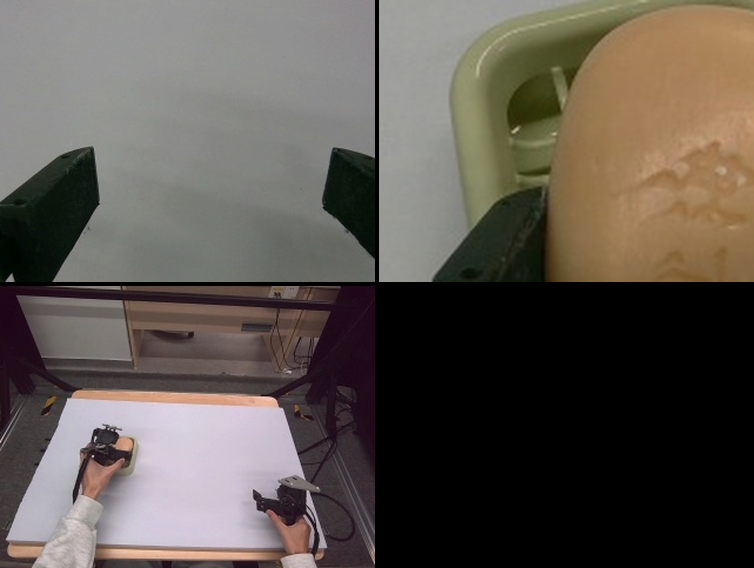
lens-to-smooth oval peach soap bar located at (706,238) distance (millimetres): 71
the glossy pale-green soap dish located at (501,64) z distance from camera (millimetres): 124
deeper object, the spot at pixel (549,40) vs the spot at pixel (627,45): spot at pixel (549,40)
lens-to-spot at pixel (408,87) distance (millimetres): 161
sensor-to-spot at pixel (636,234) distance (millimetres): 74
